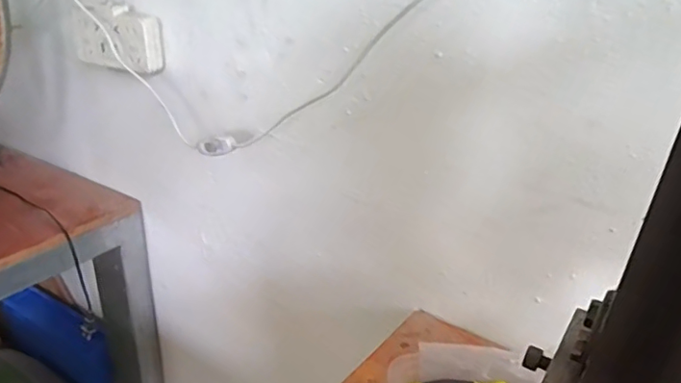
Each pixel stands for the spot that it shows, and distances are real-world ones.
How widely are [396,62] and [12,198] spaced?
71.4cm

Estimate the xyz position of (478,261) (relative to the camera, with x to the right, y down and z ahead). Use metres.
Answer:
(0.154, 0.080, 0.622)

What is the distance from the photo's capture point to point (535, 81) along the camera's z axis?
1.760 ft

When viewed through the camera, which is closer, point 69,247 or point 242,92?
point 242,92

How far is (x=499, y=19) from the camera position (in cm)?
52.1

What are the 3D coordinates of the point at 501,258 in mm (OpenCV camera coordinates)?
(176, 75, 609)

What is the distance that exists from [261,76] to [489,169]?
0.30m

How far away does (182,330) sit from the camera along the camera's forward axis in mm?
1030

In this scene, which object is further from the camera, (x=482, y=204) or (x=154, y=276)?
(x=154, y=276)

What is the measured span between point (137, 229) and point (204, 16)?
15.48 inches

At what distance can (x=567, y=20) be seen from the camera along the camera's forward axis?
50.4cm

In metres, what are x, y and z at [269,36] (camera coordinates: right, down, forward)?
(-0.084, -0.179, 0.653)

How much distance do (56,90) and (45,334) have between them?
625 millimetres

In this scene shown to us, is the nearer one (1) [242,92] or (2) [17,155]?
(1) [242,92]

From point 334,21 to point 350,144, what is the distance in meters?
0.17

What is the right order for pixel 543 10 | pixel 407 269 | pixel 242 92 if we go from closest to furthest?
pixel 543 10, pixel 242 92, pixel 407 269

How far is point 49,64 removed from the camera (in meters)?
0.94

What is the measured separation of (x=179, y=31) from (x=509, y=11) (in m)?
0.43

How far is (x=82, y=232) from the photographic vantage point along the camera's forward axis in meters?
0.82

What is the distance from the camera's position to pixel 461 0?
0.53 m

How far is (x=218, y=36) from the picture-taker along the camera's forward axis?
69.7 centimetres

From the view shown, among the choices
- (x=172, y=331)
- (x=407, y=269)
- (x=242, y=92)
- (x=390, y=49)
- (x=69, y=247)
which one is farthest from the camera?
(x=172, y=331)

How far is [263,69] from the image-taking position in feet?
2.24
